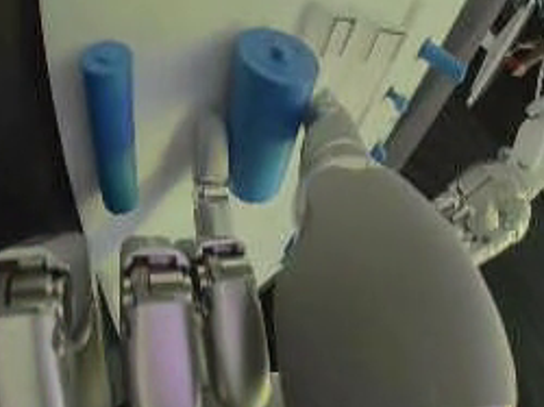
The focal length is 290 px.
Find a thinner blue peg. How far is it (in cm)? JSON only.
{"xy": [109, 125], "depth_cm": 7.4}
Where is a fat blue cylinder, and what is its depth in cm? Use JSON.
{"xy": [266, 105], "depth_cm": 10.8}
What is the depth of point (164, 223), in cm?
15.0
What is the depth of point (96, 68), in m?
0.064
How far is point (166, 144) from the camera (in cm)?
11.8
